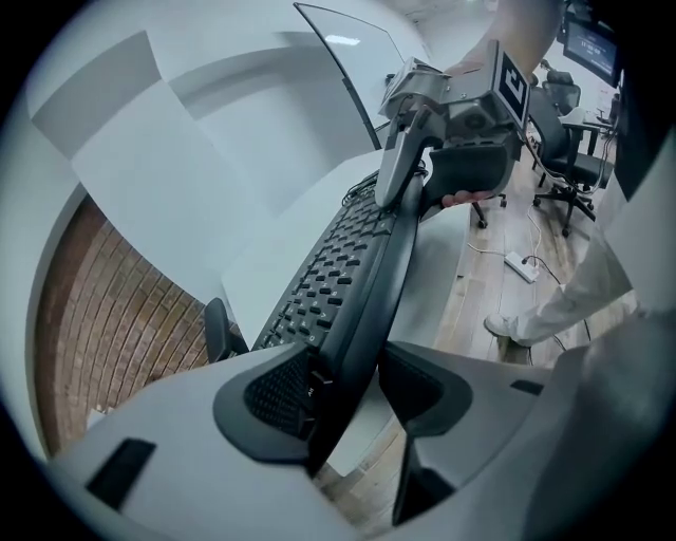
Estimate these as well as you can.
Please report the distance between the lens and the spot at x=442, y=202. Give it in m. 0.141 metres, roughly.
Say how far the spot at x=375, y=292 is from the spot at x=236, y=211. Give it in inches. They're about 23.2 inches apart.
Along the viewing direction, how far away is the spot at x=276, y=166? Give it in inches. 26.1 inches or so.
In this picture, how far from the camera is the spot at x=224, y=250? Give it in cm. Depth: 48.7 centimetres.
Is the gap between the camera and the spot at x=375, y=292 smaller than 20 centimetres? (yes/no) Yes.
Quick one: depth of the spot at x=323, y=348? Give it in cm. I'd say 9.0 centimetres.
